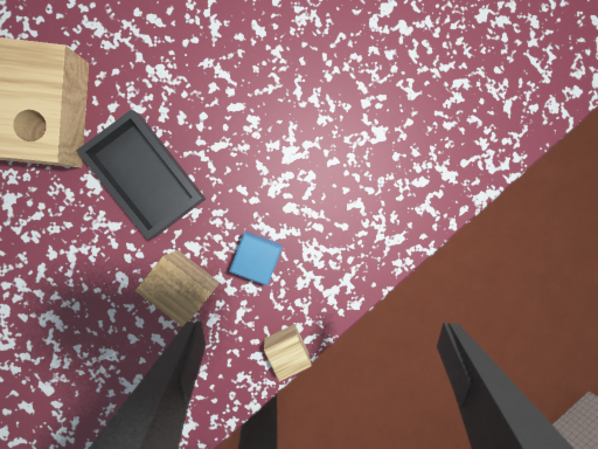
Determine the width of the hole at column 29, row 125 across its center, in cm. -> 2.1
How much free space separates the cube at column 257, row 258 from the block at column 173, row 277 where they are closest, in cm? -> 1.7
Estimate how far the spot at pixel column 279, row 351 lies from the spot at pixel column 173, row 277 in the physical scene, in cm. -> 9.1
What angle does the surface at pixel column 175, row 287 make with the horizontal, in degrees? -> 0
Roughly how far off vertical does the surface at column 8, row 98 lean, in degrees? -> 90
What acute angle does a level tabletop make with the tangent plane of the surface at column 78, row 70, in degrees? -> 90
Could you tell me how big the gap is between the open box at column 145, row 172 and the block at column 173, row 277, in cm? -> 1.7
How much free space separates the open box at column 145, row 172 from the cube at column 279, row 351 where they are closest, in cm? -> 11.3
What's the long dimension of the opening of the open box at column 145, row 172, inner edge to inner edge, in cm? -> 7.0
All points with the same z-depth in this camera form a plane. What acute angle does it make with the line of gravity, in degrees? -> 85
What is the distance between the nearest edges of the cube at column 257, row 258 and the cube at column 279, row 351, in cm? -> 4.1
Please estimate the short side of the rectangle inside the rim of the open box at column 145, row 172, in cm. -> 3.9
